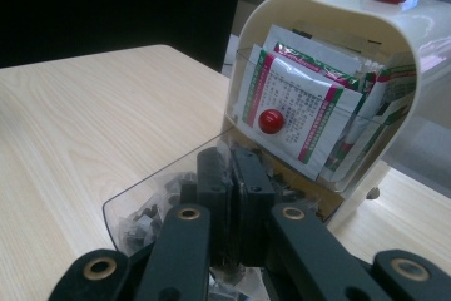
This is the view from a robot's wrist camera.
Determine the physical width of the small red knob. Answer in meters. 0.016
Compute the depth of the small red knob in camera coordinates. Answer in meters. 0.182
